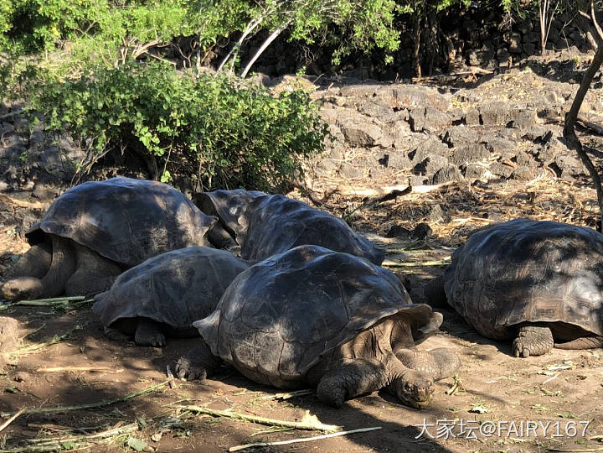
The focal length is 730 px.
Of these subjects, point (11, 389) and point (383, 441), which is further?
point (11, 389)

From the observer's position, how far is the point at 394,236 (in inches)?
349

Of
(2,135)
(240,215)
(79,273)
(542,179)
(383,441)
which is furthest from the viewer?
(2,135)

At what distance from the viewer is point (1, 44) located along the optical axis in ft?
54.9

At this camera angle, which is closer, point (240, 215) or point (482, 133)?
point (240, 215)

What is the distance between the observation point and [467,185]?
12.3 metres

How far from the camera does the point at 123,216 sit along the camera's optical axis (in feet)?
20.8

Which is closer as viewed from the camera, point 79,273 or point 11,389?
point 11,389

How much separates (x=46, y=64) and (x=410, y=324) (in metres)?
9.21

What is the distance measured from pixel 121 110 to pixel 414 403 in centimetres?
608

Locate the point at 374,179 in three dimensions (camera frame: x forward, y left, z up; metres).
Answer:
(14.23, -1.44, 0.93)

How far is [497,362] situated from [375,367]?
43.6 inches

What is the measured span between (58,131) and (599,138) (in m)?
10.3

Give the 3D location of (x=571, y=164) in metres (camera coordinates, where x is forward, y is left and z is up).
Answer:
(12.95, -4.82, 1.10)

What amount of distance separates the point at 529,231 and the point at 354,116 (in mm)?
12838

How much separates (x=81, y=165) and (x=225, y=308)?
5981 mm

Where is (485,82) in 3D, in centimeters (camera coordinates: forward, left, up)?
(1961, -496, 388)

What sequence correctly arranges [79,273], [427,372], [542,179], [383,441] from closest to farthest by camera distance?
[383,441], [427,372], [79,273], [542,179]

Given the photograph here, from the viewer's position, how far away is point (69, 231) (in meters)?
6.14

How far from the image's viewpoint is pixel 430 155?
14562 mm

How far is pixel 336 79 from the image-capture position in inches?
906

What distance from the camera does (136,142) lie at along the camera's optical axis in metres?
9.43

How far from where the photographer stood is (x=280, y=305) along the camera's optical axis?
3908 millimetres
